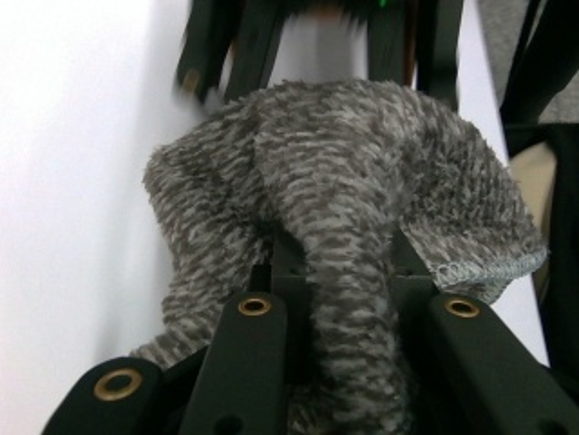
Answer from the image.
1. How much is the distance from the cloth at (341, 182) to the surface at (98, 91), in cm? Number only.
18.2
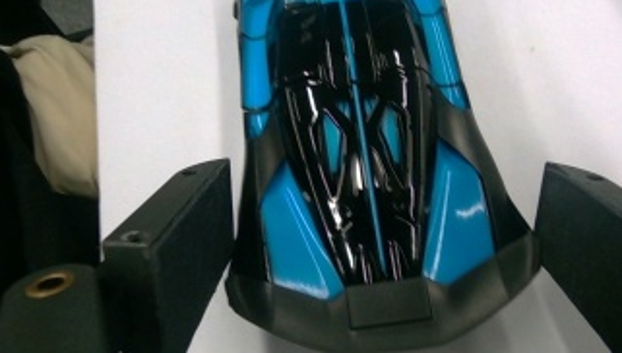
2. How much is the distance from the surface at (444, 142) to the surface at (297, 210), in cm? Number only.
4.2
